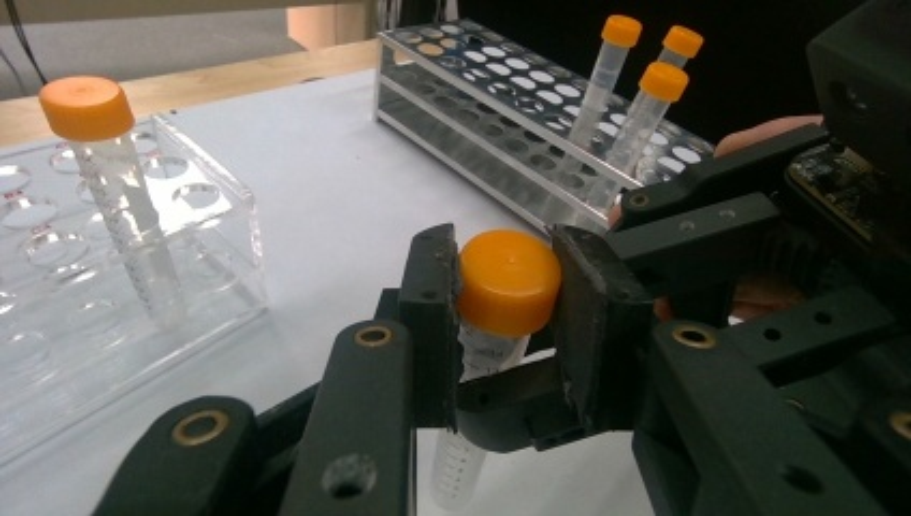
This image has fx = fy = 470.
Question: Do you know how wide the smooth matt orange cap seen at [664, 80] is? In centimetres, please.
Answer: I'd estimate 2.0 centimetres.

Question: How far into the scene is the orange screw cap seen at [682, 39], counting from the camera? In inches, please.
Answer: Close to 11.2 inches.

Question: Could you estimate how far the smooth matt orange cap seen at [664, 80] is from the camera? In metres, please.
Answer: That's 0.230 metres.

